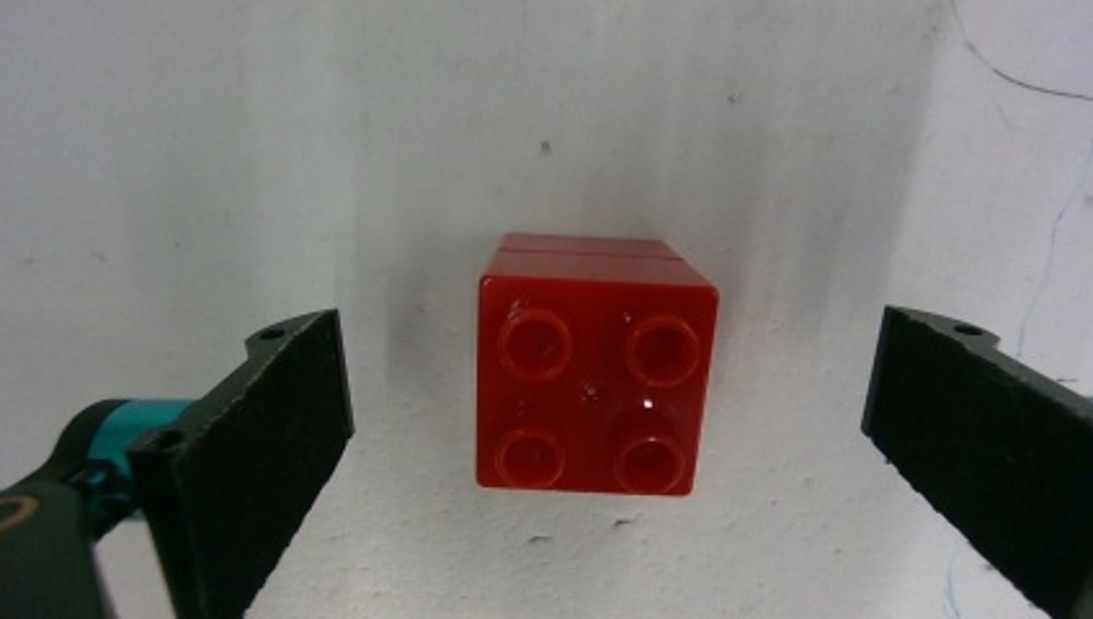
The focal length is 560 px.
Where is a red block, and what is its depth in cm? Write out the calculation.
Location: (594, 375)
Edge pixels: (477, 359), (711, 370)
Span in the image = √((711 - 477)² + (370 - 359)²) = 234 px
Actual span ≈ 3.1 cm
Distance from the camera = focal length × actual span / span in the image = 560 × 3.1 / 234 = 7.4 cm
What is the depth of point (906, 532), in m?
0.12
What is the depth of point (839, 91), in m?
0.10
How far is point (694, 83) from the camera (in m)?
0.10
